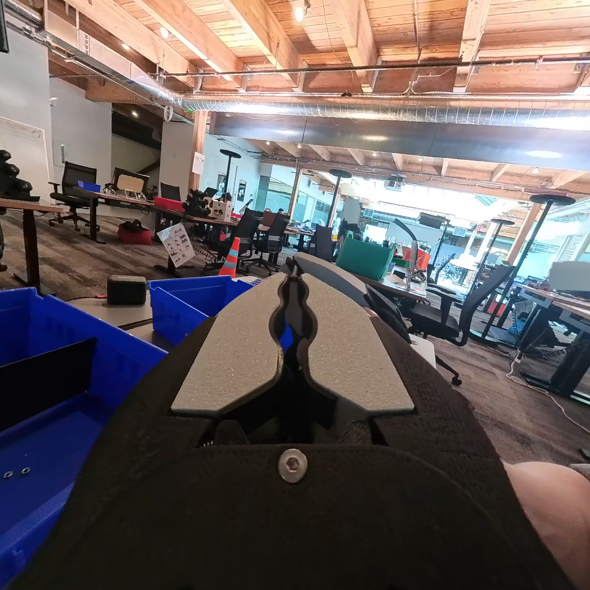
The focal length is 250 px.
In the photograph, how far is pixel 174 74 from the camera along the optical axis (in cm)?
447.0

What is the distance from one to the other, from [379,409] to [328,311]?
0.137ft

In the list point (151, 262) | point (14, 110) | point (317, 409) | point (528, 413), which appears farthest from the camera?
point (14, 110)

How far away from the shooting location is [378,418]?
0.062m

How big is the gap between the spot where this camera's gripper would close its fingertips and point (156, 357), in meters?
0.224

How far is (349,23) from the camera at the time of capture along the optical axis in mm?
2690

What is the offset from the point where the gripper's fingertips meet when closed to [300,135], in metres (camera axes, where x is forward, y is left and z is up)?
(4.524, -0.108, 3.007)

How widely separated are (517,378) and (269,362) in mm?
3436

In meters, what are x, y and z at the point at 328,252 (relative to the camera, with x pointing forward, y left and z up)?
(2.741, -0.373, 0.471)

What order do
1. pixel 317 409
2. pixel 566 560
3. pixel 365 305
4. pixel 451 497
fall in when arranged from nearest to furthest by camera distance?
pixel 451 497
pixel 317 409
pixel 365 305
pixel 566 560

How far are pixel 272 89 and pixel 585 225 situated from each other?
21.298ft

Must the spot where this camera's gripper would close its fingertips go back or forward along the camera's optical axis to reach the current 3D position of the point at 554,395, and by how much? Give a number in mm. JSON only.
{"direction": "forward", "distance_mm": 2199}

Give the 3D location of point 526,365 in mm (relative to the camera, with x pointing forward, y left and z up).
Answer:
(2934, -2741, -836)

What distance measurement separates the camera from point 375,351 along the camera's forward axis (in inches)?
3.15

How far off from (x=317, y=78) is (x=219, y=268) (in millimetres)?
3564

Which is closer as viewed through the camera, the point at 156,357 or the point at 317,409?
the point at 317,409

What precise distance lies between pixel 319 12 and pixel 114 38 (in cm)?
361.9

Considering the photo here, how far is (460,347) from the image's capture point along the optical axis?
117.64 inches

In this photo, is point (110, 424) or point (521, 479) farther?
point (521, 479)

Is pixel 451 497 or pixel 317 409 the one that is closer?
pixel 451 497

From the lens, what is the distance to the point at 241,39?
152.00 inches

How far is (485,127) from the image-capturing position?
3398mm

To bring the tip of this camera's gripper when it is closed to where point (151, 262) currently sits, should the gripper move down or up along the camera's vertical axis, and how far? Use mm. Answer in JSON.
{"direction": "up", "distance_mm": 438}

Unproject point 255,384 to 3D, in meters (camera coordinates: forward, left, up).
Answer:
(0.069, 0.011, -0.025)

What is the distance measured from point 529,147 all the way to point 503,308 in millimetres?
3012

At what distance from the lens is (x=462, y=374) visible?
2318mm

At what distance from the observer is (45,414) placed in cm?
28.2
